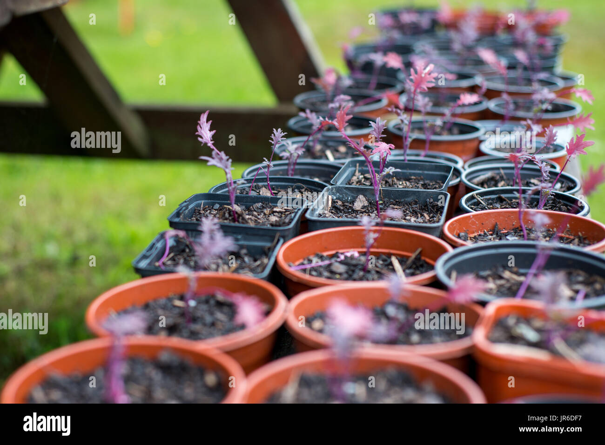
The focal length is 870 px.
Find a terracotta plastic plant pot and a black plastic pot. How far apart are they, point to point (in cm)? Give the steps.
Terracotta plastic plant pot: at (363, 364), depth: about 38.6 cm
Black plastic pot: at (241, 240), depth: about 52.2 cm
Difference across the image: about 8.2 cm
Depth difference = 52.2 - 38.6 = 13.6 cm
Total distance = sqrt(difference across the image^2 + depth difference^2) = sqrt(8.2^2 + 13.6^2) = 15.9 cm
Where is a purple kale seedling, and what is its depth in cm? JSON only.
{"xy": [217, 157], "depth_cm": 51.1}
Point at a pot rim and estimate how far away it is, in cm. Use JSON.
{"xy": [369, 354], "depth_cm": 38.6}
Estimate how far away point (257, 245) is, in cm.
51.9
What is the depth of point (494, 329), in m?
0.409
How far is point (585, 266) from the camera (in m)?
0.467
